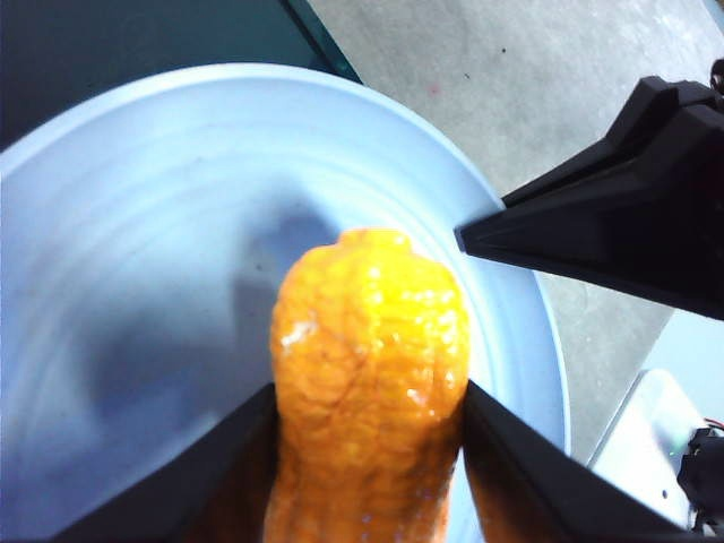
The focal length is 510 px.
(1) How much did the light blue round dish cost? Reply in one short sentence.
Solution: I can't tell its price from a photo.
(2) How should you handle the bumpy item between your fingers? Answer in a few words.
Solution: Grip firmly but gently around its sides.
(3) For the surface at (333, 97) and the surface at (20, 190), which is farther from the camera?
Solution: surface at (333, 97)
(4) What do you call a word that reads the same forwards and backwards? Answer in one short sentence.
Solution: It is called a palindrome.
(5) i need the depth for the surface at (514, 26)
[m] Digits only.
Solution: 0.418
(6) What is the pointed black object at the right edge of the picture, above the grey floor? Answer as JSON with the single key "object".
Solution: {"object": "black gripper-like jaws"}
